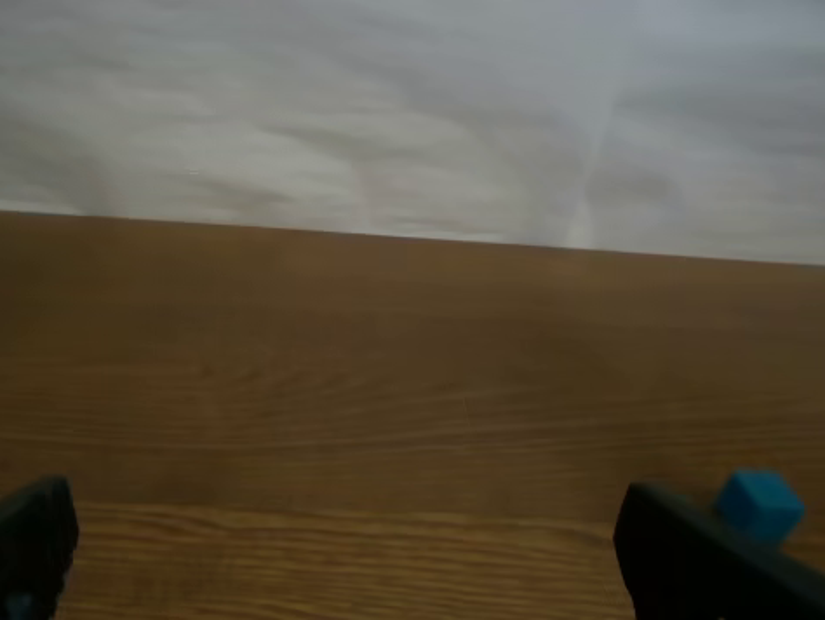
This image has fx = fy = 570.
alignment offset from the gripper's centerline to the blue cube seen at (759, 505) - right 8.4 inches and down 6.0 inches
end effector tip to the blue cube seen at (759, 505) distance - 12.2 inches
